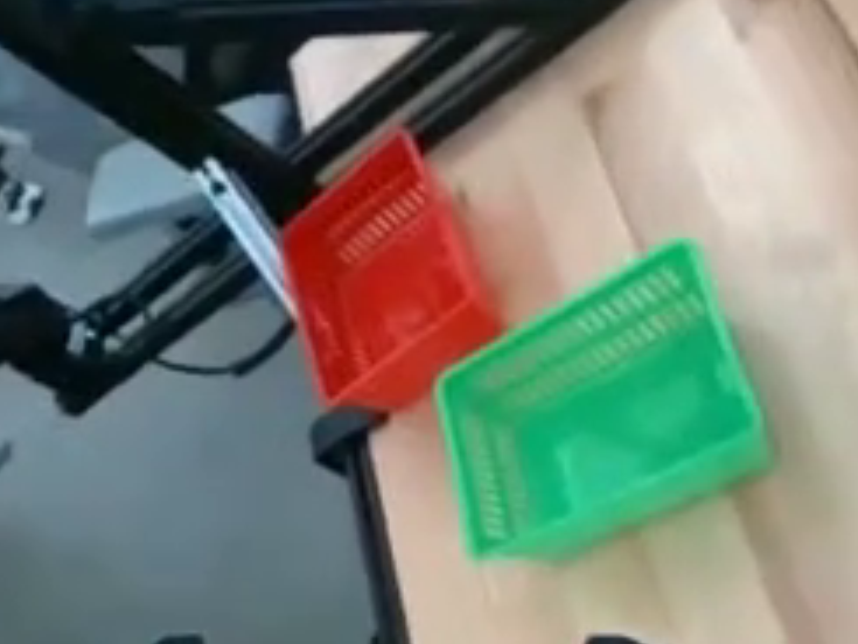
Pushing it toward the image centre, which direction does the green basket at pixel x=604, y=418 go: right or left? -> left
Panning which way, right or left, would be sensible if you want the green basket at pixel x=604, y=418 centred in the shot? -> right
